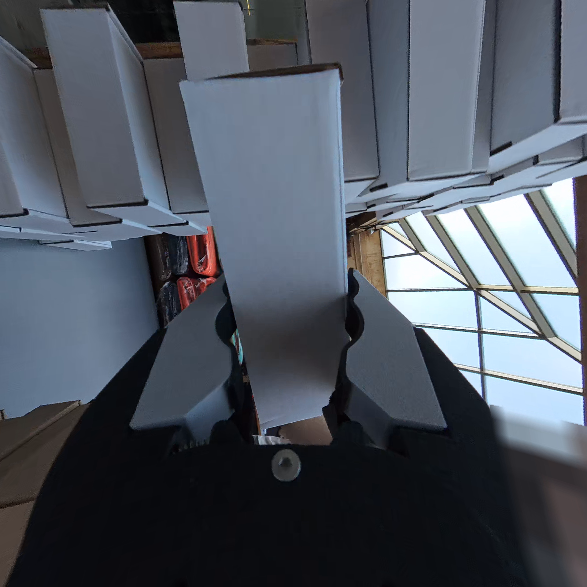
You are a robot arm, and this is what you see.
Q1. how far the point at column 24, row 226 from the point at column 440, row 162
I need it in cm. Tell me briefly.
A1. 40.1 centimetres or so.

Q2. In this picture, how far from the camera is the point at column 105, row 28 (cm)? Tell me briefly.
A2. Maybe 20.2 centimetres.

Q3. Out of the point at column 440, row 162 and the point at column 491, row 262, which one is the farther away? Tell me briefly.
A3. The point at column 491, row 262 is deeper.

Q4. what depth is the point at column 520, row 197 at
I need it in cm. Tell me briefly.
A4. 316.1 centimetres, roughly.

Q5. Which is more close to camera, the point at column 317, row 369 or the point at column 167, row 71? Tell me briefly.
A5. The point at column 317, row 369 is closer to the camera.

Q6. How much distance lies between the point at column 491, row 262 and the point at column 520, row 197, point to point (cm)? Tell me briefly.
A6. approx 137.0 centimetres

Q7. What's the depth of the point at column 24, row 226 in this frame (cm)? Tell me briefly.
A7. Close to 25.9 centimetres.

